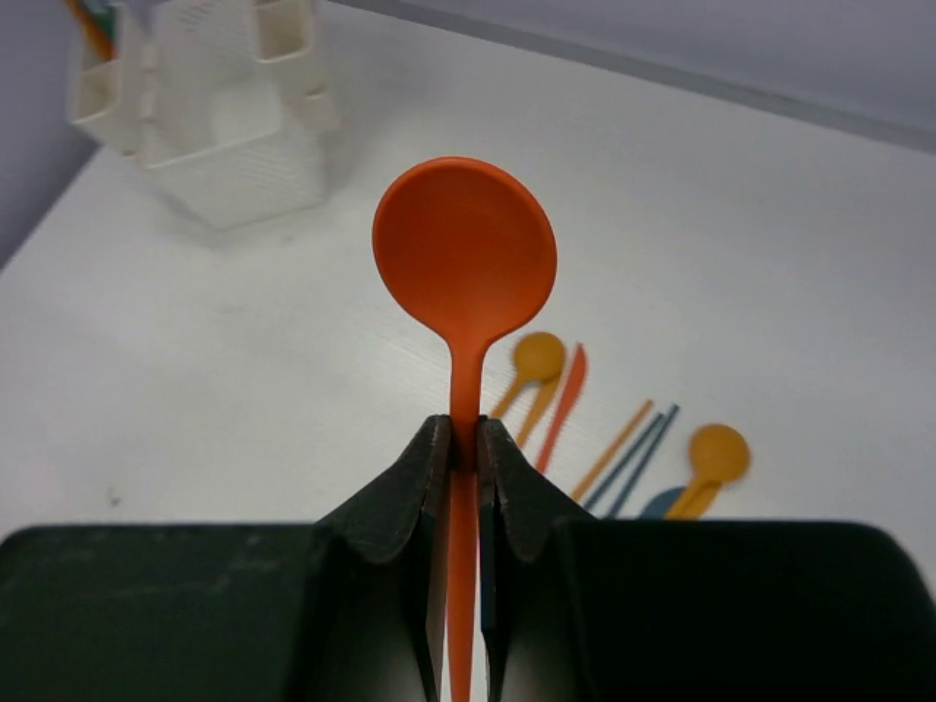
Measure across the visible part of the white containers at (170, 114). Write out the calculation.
Actual size: about 21.8 cm
Opposite edges: (68, 114), (340, 114)
Apparent size = 340 - 68 = 272 px
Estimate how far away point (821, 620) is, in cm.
3.0
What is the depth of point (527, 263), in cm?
12.9
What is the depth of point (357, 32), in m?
0.63
